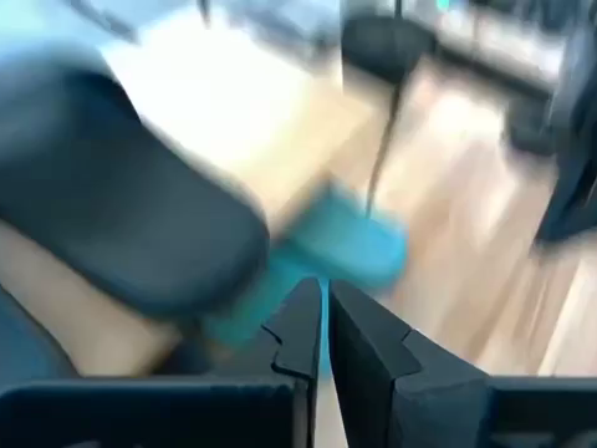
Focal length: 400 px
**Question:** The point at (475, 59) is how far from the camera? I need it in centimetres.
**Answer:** 58.4 cm

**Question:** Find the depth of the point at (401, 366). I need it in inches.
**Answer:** 2.4 in

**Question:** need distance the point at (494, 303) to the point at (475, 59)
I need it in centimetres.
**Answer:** 38.3 cm

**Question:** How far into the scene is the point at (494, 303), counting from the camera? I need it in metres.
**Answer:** 0.374 m

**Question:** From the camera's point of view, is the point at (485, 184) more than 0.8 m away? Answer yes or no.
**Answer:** no

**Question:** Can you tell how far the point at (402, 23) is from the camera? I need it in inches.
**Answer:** 17.4 in

